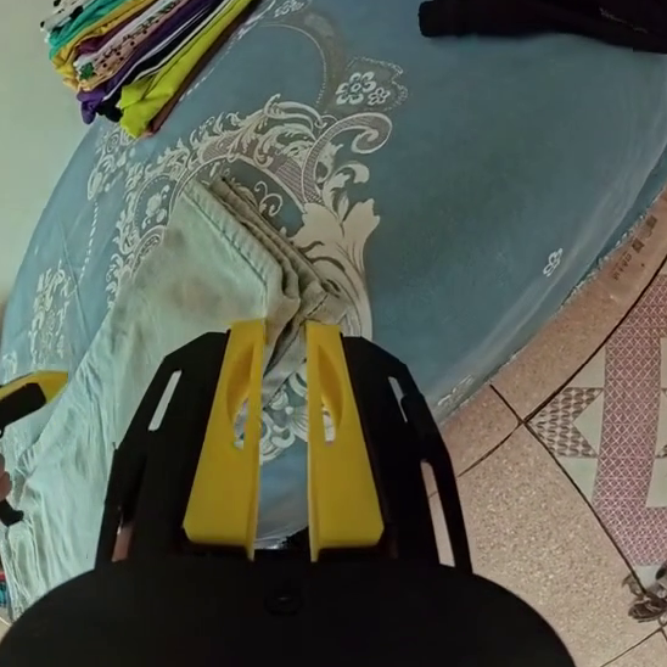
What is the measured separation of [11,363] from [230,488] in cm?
115.6

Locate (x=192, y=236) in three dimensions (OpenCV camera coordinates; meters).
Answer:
(-0.140, -0.099, 0.318)

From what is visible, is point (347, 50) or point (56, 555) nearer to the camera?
point (347, 50)

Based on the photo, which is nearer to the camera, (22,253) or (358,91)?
(358,91)

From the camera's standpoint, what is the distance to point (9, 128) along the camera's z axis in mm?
566

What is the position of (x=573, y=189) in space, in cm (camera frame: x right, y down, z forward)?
(16.3, -9.4, 18.8)

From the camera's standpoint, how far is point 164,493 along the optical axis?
0.06 m

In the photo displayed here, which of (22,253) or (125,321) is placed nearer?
(125,321)

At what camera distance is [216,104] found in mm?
387

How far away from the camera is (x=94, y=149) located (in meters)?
0.64

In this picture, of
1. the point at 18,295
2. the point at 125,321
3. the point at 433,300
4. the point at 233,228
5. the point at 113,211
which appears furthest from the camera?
the point at 18,295

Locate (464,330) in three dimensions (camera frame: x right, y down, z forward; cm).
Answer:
(9.4, -0.2, 23.9)

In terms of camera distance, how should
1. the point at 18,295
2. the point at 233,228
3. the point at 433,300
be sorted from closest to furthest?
the point at 433,300 < the point at 233,228 < the point at 18,295

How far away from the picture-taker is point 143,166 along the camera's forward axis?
0.46 m

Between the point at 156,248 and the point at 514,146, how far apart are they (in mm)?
363

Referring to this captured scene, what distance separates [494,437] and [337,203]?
66.6 centimetres

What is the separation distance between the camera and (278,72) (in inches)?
13.14

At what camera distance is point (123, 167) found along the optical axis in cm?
50.7

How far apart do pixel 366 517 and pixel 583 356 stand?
2.601ft

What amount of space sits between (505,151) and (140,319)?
0.39 meters

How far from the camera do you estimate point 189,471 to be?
66 mm

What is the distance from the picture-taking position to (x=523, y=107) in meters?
0.19

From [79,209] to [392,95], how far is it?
0.71 m
